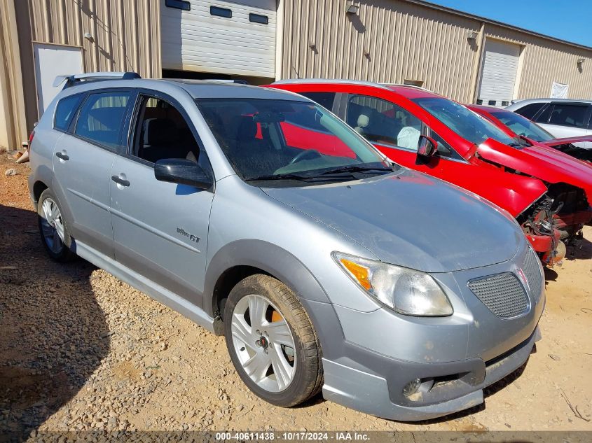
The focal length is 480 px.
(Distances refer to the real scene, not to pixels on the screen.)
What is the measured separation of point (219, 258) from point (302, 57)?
1187cm

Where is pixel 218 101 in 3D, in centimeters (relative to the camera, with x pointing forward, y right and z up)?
(333, -54, 84)

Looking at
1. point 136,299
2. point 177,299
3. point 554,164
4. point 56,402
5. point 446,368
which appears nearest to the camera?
point 446,368

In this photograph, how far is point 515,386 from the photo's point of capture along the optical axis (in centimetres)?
305

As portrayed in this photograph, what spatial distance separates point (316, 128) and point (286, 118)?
26 centimetres

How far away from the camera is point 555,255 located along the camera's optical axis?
444 centimetres

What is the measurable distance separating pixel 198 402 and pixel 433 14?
55.7 ft

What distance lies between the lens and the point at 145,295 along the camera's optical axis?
402 centimetres

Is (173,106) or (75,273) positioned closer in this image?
(173,106)

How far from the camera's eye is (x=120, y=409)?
104 inches

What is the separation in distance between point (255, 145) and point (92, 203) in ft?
4.87

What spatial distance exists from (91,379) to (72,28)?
9.04m

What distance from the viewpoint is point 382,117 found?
530 centimetres

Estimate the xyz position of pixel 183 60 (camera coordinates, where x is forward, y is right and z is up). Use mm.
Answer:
(11578, -2734, 3906)

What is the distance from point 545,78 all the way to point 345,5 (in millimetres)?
12817

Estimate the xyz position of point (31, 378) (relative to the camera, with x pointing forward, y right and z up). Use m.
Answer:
(2.85, -1.58, -0.94)

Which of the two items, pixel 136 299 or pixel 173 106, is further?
pixel 136 299

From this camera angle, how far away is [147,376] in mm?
2947

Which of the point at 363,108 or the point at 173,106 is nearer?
the point at 173,106

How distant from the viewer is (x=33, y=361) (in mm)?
3033

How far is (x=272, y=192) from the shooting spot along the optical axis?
107 inches

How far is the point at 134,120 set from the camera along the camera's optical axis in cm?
357

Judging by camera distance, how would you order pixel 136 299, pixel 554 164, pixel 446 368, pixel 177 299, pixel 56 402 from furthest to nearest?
pixel 554 164 → pixel 136 299 → pixel 177 299 → pixel 56 402 → pixel 446 368
